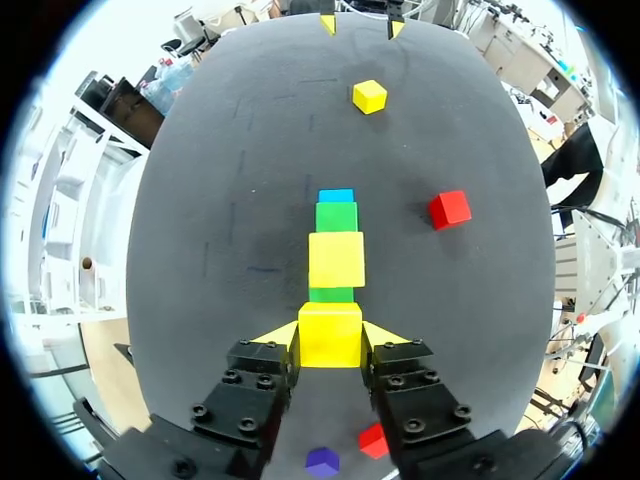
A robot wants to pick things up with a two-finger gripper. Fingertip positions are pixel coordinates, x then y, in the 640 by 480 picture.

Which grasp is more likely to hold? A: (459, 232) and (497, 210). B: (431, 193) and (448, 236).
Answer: B

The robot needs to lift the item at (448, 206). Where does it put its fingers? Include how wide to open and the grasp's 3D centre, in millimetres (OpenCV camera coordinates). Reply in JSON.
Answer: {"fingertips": [[419, 225], [468, 201]], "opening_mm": 72, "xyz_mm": [123, -34, 197]}

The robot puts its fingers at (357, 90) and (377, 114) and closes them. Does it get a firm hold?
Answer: Yes

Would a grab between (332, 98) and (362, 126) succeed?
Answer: No

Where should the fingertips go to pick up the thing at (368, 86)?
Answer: [[349, 89], [384, 117]]

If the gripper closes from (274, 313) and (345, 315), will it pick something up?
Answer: No

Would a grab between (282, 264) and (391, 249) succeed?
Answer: Yes

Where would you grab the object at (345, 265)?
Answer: [[301, 262], [374, 262]]

